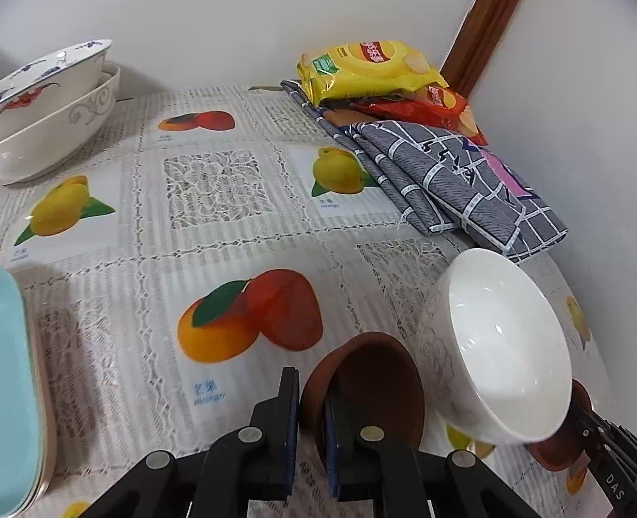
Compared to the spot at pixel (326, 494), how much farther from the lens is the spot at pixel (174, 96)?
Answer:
8.0 inches
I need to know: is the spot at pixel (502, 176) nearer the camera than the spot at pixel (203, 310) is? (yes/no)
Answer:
No
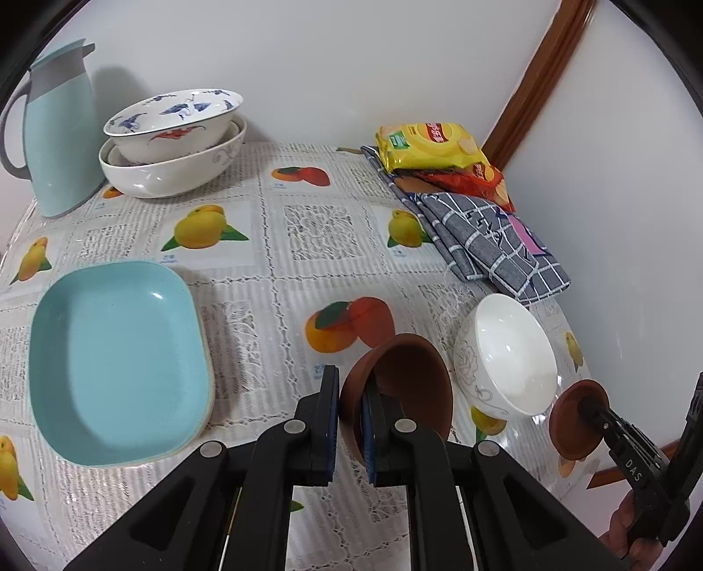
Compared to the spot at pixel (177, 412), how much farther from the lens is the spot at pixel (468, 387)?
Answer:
2.1 inches
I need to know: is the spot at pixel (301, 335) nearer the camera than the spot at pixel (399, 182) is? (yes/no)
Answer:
Yes
